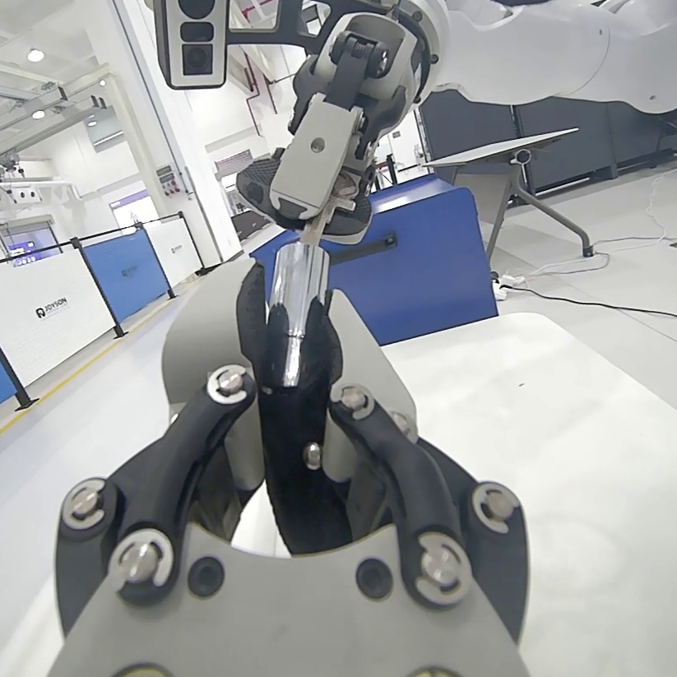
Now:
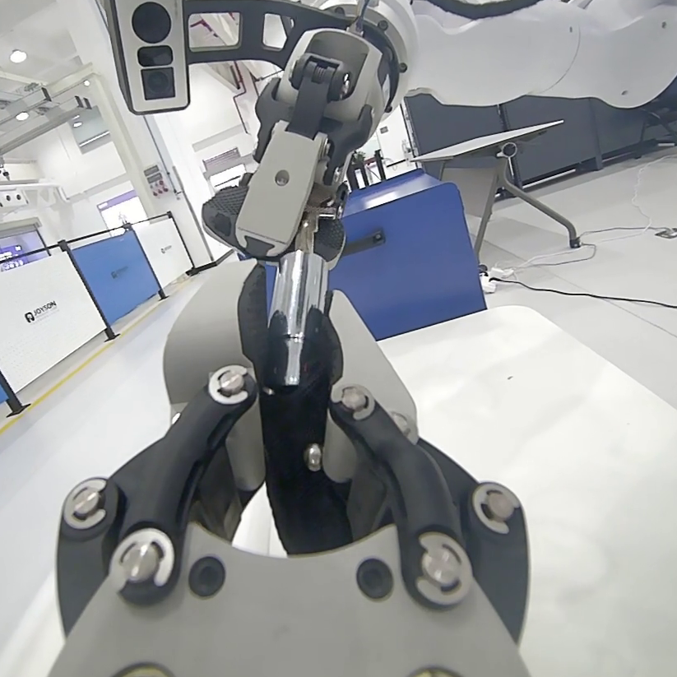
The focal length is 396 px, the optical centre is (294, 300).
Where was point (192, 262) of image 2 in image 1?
[202, 262]
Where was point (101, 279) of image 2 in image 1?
[111, 277]
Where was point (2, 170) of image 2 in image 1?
[17, 167]
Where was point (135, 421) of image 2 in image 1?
[140, 418]
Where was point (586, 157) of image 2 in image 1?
[600, 165]
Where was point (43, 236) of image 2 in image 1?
[55, 233]
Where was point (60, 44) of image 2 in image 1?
[77, 44]
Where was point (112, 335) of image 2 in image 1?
[121, 332]
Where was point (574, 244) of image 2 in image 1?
[587, 253]
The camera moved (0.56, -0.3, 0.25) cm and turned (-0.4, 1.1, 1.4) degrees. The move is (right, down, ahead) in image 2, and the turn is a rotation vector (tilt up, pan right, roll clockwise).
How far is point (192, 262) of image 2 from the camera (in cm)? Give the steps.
Match in image 1: (202, 262)
Lens distortion: small
With the camera's turn undone = (202, 262) rotated by (0.4, -1.1, -1.4) degrees = (193, 261)
Shift in x = 193 − 192 = 1 px, too small to triangulate
Depth by eye ≈ 668.9 cm
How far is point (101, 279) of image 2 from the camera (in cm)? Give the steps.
Match in image 1: (111, 277)
Lens distortion: small
With the camera's turn undone = (111, 277) rotated by (0.4, -1.1, -1.4) degrees = (101, 279)
Shift in x = 101 − 101 = 0 px, too small to triangulate
Depth by eye ≈ 452.8 cm
